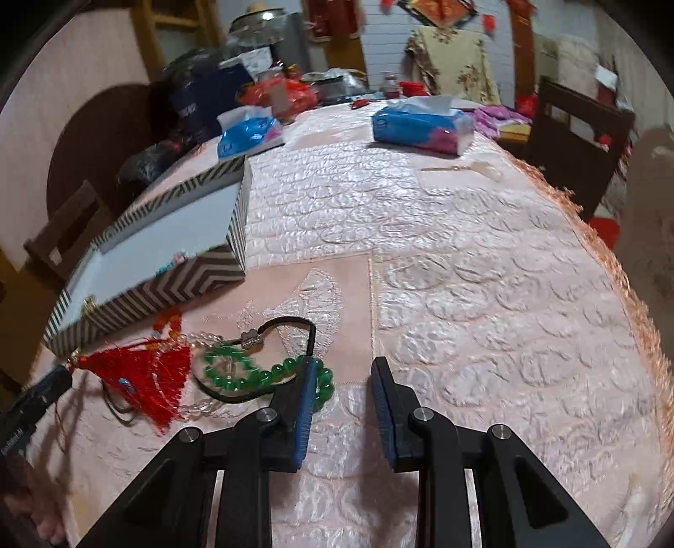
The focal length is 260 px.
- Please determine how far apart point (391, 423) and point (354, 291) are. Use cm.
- Approximately 10.1cm
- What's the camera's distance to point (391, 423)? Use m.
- Approximately 0.075m
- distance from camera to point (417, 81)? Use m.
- Approximately 1.312m
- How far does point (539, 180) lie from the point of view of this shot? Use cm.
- Approximately 22.5cm
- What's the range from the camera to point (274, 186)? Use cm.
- Approximately 29.7cm
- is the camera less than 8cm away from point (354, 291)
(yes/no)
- No
